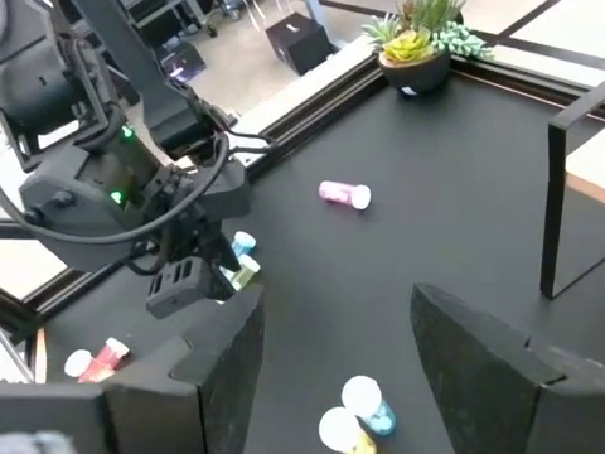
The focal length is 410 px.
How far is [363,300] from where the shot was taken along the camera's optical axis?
0.406 m

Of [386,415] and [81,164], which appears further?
[386,415]

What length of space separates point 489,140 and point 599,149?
0.256m

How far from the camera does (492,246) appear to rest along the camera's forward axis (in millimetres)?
389

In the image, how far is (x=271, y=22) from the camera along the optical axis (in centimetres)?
340.8

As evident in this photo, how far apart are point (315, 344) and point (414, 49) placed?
0.400 m

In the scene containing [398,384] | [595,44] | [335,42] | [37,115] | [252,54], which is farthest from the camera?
[252,54]

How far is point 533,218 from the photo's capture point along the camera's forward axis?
0.391 metres

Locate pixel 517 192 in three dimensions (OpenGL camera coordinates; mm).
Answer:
(219, 35, -417)

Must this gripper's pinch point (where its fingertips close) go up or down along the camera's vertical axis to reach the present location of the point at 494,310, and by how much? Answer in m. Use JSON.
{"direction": "down", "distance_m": 0.053}

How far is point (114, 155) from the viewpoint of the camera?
0.295 m

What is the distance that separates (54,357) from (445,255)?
20.03 inches

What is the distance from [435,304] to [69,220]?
0.251 meters

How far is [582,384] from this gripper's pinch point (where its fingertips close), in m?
0.060

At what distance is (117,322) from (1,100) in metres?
0.329

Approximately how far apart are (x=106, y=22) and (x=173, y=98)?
0.343ft

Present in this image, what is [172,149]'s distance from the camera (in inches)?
21.31

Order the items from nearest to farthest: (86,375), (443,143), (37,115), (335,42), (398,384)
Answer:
(37,115)
(398,384)
(86,375)
(443,143)
(335,42)

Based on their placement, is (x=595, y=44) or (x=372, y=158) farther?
(x=595, y=44)

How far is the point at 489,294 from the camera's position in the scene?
0.360 m

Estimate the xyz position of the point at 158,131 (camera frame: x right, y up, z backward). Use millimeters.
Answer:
(-183, 121, -515)

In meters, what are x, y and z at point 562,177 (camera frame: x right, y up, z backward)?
(0.152, 0.029, -0.239)

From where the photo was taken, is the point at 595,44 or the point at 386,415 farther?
the point at 595,44

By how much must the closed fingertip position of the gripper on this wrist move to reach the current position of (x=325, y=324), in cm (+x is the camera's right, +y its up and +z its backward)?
(1.4, -7.8, -29.5)

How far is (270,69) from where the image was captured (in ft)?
9.718

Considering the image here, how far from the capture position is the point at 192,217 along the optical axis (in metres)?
0.351

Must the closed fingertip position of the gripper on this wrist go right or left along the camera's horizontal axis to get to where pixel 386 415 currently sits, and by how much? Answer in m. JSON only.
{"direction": "right", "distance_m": 0.054}
